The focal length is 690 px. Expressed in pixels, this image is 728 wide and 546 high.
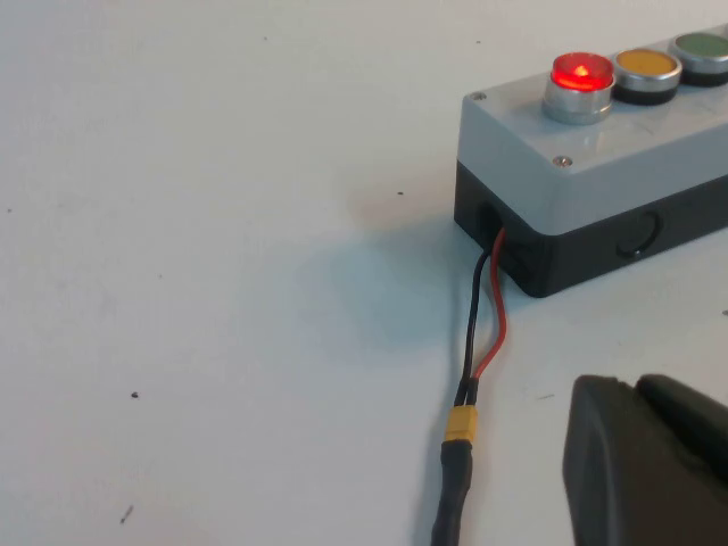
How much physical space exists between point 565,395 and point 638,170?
9.4cm

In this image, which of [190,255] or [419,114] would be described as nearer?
[190,255]

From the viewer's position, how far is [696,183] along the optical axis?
0.300m

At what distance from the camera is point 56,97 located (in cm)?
46.6

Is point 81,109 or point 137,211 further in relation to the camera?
point 81,109

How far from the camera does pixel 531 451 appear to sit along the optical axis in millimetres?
249

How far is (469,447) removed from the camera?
0.792ft

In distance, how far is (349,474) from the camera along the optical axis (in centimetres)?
24.4

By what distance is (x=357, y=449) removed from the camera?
0.252m

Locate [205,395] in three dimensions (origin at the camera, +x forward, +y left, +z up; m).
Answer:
(0.273, 0.060, -0.045)

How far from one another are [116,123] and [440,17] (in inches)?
10.17

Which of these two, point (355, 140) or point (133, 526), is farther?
point (355, 140)

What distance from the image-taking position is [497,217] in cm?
30.7

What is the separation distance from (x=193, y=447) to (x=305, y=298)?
0.086m

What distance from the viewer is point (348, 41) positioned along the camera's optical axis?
51.0cm

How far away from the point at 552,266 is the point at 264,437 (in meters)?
0.138

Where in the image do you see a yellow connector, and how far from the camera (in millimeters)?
(461, 428), 247 millimeters

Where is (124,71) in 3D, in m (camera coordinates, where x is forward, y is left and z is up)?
(0.491, 0.164, 0.149)
